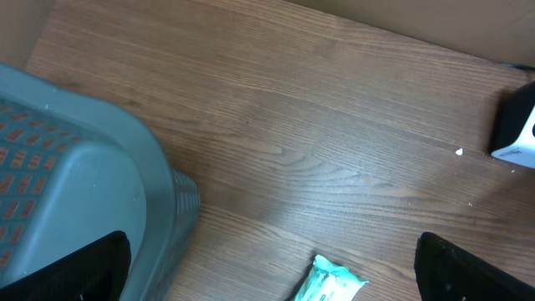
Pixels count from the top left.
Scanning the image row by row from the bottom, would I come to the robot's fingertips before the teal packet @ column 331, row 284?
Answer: No.
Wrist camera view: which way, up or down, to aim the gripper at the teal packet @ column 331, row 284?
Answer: In the picture, down.
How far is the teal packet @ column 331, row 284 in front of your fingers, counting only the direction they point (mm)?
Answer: Still 192 millimeters.
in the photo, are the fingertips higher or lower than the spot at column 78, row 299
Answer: In the photo, the fingertips appear higher than the spot at column 78, row 299.
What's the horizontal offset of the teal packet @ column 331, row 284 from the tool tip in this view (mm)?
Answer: It comes to 90 millimeters right.
